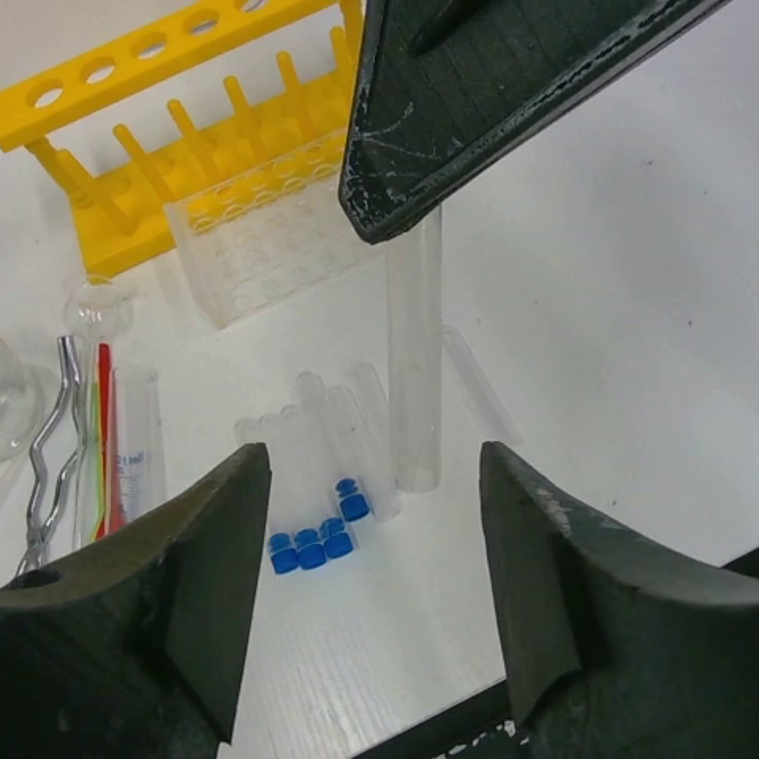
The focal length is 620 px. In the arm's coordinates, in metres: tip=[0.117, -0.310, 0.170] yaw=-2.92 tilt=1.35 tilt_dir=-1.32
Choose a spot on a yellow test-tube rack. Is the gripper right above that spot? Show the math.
Yellow test-tube rack: pixel (116, 206)
Spot straight below the gripper: (419, 570)
Error right in the picture ~ -0.179 m
Error up in the picture ~ 0.220 m
Picture right, in the arm's axes = (cos(yaw), sin(yaw)) = (cos(-2.92), sin(-2.92)) = (-0.976, -0.220)
Picture up, in the arm's axes = (-sin(yaw), cos(yaw)) = (0.220, -0.976)
Move = error right * picture right + error up * picture up = -0.179 * (-0.976, -0.220) + 0.220 * (0.220, -0.976) = (0.223, -0.175) m
Target = tip + move = (0.117, -0.310) + (0.223, -0.175) = (0.340, -0.485) m
Length of the move = sqrt(0.223**2 + (-0.175)**2) = 0.283 m
Lined up (within 0.02 m)? 0.283 >= 0.02, so no
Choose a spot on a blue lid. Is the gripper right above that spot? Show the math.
Blue lid: pixel (356, 505)
Spot straight below the gripper: (419, 570)
Error right in the picture ~ -0.028 m
Error up in the picture ~ 0.030 m
Picture right, in the arm's axes = (cos(yaw), sin(yaw)) = (cos(-2.92), sin(-2.92)) = (-0.976, -0.220)
Picture up, in the arm's axes = (-sin(yaw), cos(yaw)) = (0.220, -0.976)
Move = error right * picture right + error up * picture up = -0.028 * (-0.976, -0.220) + 0.030 * (0.220, -0.976) = (0.034, -0.023) m
Target = tip + move = (0.117, -0.310) + (0.034, -0.023) = (0.151, -0.333) m
Length of the move = sqrt(0.034**2 + (-0.023)**2) = 0.041 m
Lined up (within 0.02 m)? 0.041 >= 0.02, so no
